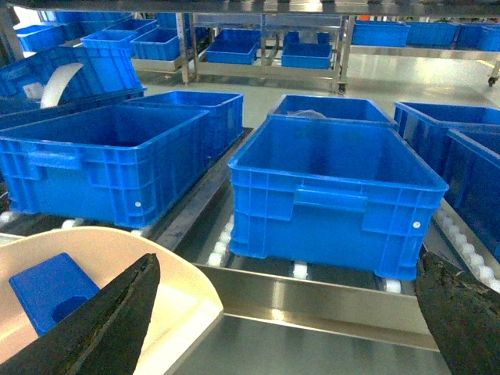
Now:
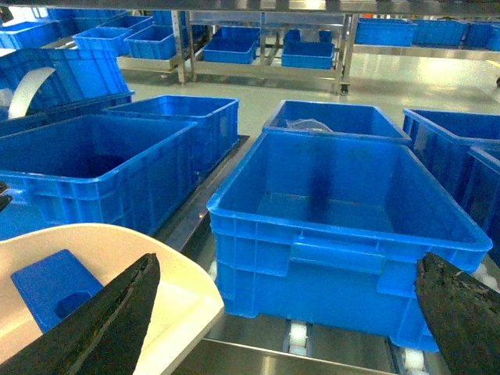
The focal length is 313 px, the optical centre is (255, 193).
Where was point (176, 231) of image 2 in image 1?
[195, 199]
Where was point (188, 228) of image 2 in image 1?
[204, 198]
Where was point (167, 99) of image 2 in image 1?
[177, 94]
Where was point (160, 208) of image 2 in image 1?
[180, 182]
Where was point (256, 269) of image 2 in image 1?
[266, 215]
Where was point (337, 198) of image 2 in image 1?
[333, 176]
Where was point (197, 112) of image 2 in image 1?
[207, 104]
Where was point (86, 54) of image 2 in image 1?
[105, 52]
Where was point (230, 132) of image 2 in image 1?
[236, 123]
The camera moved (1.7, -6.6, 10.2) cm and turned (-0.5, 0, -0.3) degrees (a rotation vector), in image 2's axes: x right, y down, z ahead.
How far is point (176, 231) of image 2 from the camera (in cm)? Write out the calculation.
In image 1: (195, 199)
Lens distortion: small
Without the rotation = (195, 199) rotated by (0.5, 0, 0.3) degrees = (195, 196)
Disparity in y = 196 - 231 = -35 px
Pixels from centre = 196 - 193 = 3 px
Depth = (focal length * move down - pixels from centre * move ahead) / disparity = (313 * (-6.6) - 3 * 10.2) / (-35) = (-2065.8 - 30.6) / (-35) = -2096.4 / (-35) = 59.9 cm
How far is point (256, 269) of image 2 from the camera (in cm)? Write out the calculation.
In image 1: (266, 215)
Lens distortion: small
Without the rotation = (266, 215) rotated by (0.5, 0, 0.3) degrees = (266, 212)
Disparity in y = 212 - 269 = -57 px
Pixels from centre = 212 - 193 = 19 px
Depth = (focal length * move down - pixels from centre * move ahead) / disparity = (313 * (-6.6) - 19 * 10.2) / (-57) = (-2065.8 - 193.8) / (-57) = -2259.6 / (-57) = 39.6 cm
